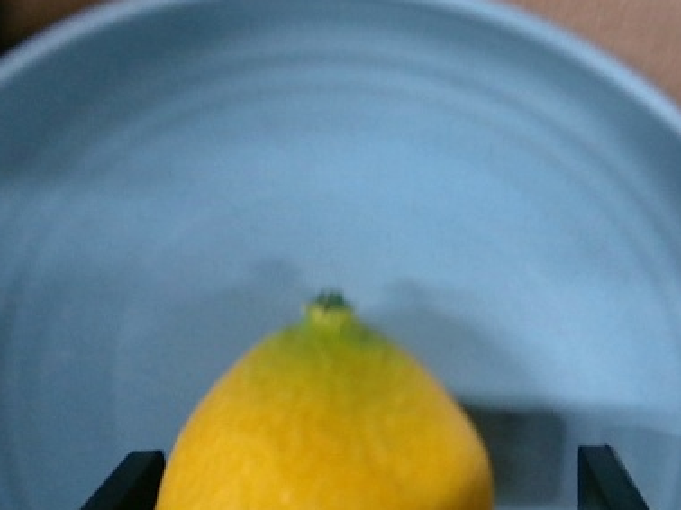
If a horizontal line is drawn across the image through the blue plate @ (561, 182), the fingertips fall below it.
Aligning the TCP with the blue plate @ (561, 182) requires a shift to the right.
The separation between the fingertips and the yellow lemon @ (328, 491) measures 61 mm.
